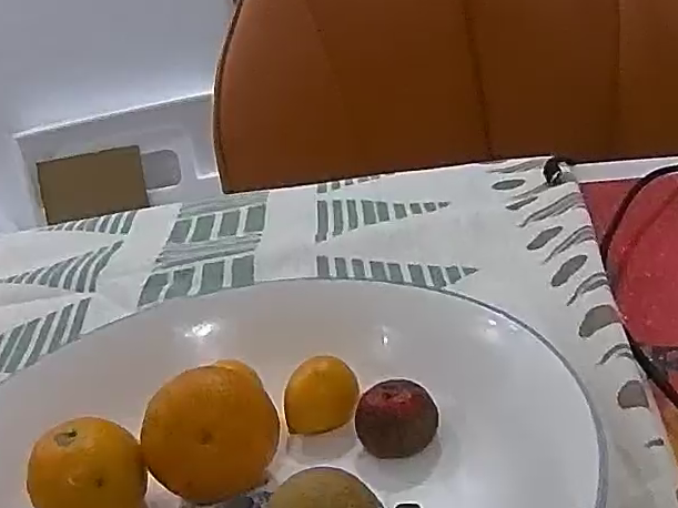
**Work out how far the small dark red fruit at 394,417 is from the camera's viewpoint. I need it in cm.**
25.5

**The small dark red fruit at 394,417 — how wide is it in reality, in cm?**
2.6

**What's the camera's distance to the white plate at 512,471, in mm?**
224

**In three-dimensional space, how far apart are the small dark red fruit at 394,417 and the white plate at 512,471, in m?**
0.045

